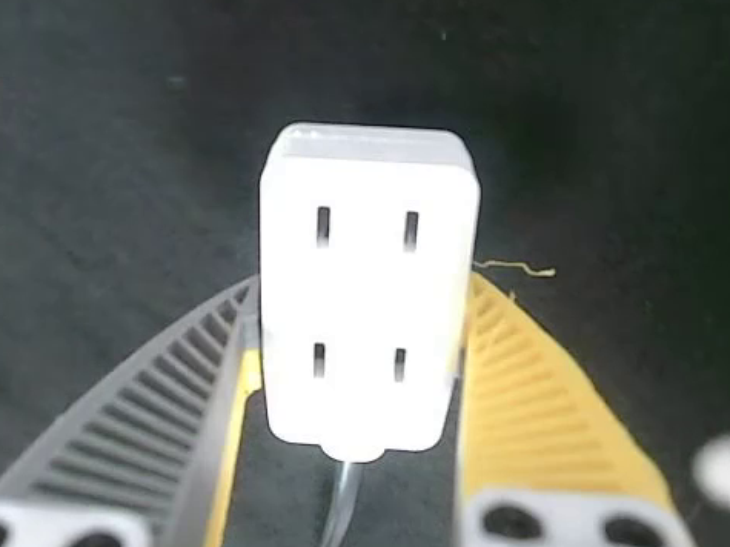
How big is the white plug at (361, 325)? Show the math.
Actual span: about 5.8 cm
Opposite edges: (354, 461), (373, 128)
Span in pixels = sqrt((373 - 354)^2 + (461 - 128)^2) = 334 px
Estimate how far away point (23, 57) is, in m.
0.13
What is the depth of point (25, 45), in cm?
12.6
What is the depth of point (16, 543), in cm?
7.0
